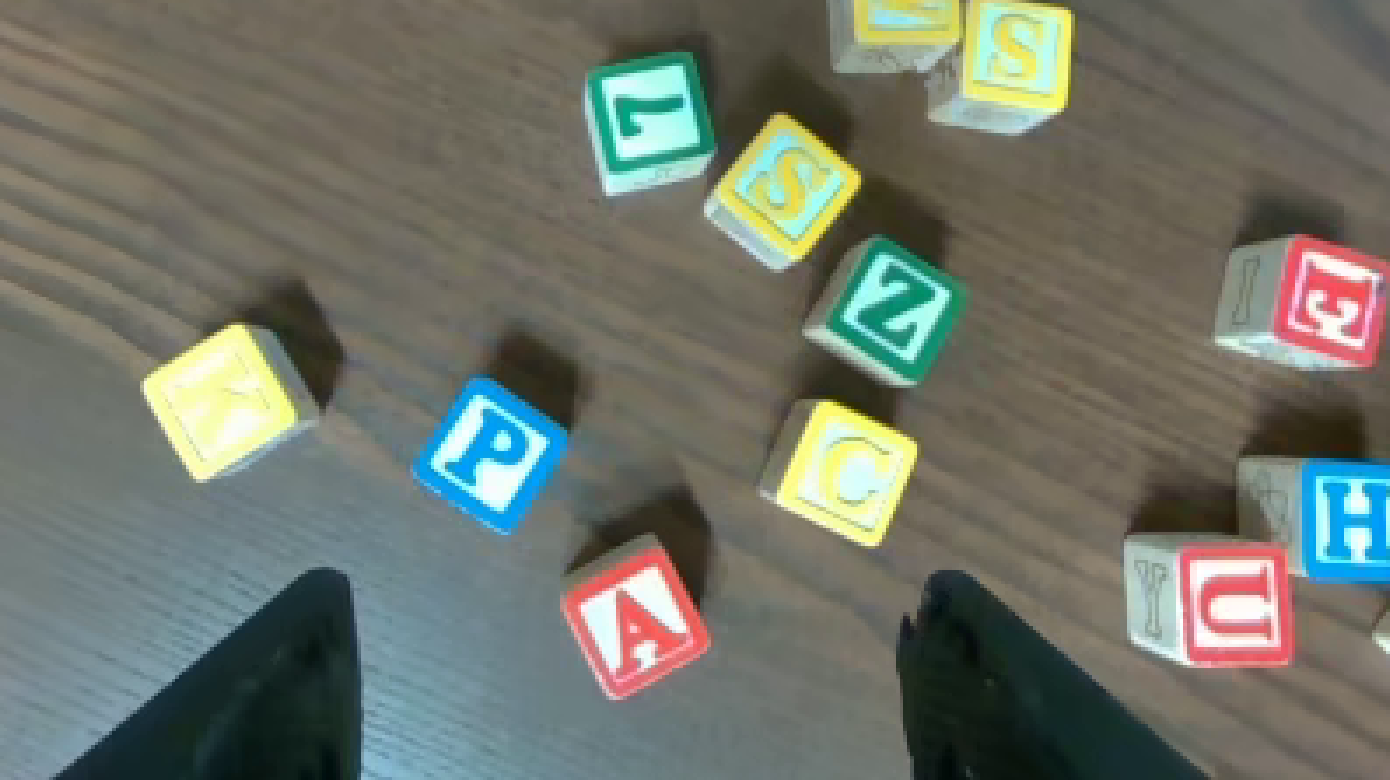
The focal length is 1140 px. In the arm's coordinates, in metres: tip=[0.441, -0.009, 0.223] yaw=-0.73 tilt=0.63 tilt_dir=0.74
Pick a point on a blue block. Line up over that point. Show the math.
Blue block: pixel (488, 463)
Spot straight below the gripper: (557, 492)
Offset right in the image ≈ -0.019 m
Offset up in the image ≈ 0.009 m
Image right, in the arm's axes = (cos(yaw), sin(yaw)) = (cos(-0.73), sin(-0.73)) = (0.745, -0.667)
Image up, in the arm's axes = (-sin(yaw), cos(yaw)) = (0.667, 0.745)
Move = offset right · image right + offset up · image up = -0.019 · (0.745, -0.667) + 0.009 · (0.667, 0.745) = (-0.008, 0.019) m
New position = tip + move = (0.441, -0.009) + (-0.008, 0.019) = (0.433, 0.010) m
Length of the move = √((-0.008)² + 0.019²) = 0.021 m
Lined up already (within 0.02 m)? 0.021 ≥ 0.02, so no
